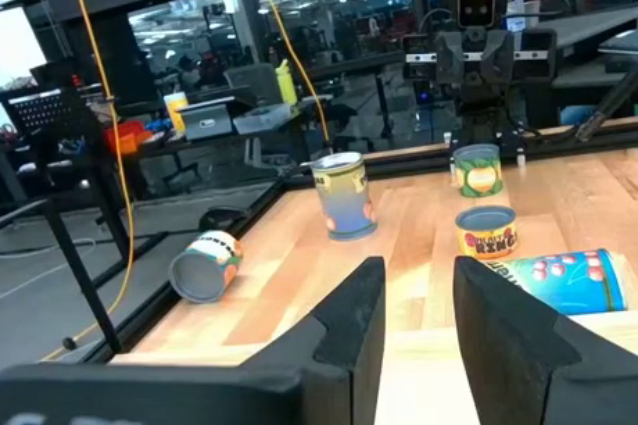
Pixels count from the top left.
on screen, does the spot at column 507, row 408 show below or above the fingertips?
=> Below
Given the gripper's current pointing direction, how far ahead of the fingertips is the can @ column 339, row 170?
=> 16.8 in
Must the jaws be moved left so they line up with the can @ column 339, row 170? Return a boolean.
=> True
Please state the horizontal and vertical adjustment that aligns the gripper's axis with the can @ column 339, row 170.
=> 2.2 in left, 4.0 in down
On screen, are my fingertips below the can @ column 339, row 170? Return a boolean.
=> True
